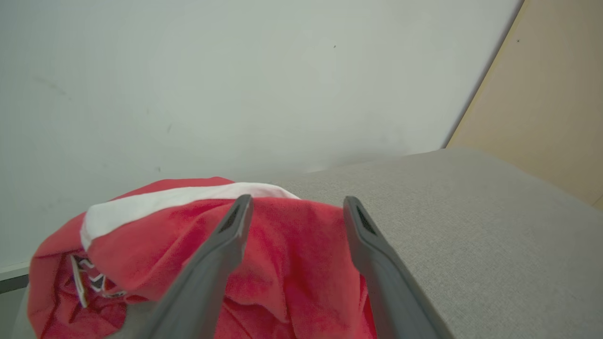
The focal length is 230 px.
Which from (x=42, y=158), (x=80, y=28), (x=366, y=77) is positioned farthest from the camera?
(x=366, y=77)

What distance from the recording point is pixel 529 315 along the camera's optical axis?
0.20 metres

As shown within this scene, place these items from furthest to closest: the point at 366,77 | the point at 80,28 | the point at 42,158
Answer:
the point at 366,77, the point at 42,158, the point at 80,28

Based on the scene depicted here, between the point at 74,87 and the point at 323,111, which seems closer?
the point at 74,87

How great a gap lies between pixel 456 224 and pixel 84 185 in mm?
636

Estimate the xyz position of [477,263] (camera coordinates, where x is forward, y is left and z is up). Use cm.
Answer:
(23.9, -19.2, -8.2)

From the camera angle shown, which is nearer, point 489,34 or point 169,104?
point 169,104

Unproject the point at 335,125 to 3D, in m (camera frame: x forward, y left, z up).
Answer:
(0.650, -0.100, 0.179)

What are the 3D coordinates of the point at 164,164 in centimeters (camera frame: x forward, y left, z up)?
(48.5, 28.7, 5.0)

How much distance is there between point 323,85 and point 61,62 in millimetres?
480

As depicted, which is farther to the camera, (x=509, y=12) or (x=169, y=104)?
(x=509, y=12)

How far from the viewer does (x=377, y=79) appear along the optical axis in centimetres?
62.3

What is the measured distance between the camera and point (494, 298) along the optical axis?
20.7cm

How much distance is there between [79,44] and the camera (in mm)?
319

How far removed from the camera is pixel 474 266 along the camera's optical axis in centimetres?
23.7

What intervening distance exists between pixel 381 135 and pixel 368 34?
0.33m

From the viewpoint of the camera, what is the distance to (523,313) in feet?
0.65

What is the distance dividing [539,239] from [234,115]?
0.56 metres

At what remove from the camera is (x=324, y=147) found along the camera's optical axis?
68.0 cm

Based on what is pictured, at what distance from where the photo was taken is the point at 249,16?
1.327 feet

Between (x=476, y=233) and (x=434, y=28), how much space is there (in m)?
0.62

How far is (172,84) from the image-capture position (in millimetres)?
409

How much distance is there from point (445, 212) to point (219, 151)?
0.46 meters
